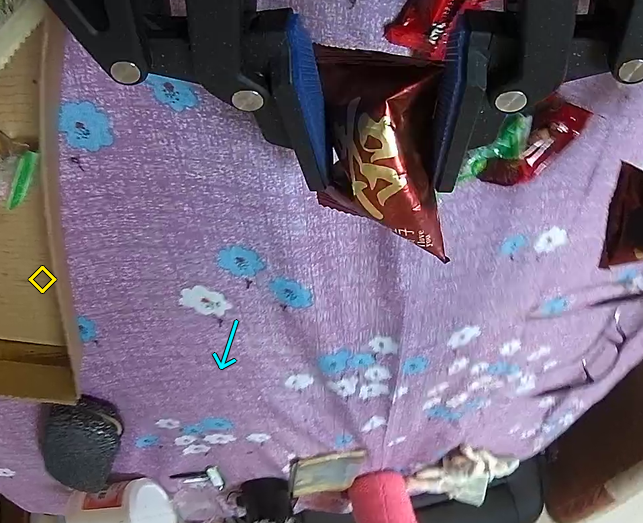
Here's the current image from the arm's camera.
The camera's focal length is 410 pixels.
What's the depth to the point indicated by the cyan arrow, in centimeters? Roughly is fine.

Approx. 27 centimetres

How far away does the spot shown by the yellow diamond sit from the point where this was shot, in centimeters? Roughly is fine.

Approx. 19 centimetres

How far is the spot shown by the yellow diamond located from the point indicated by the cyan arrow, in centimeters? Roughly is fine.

Approx. 13 centimetres

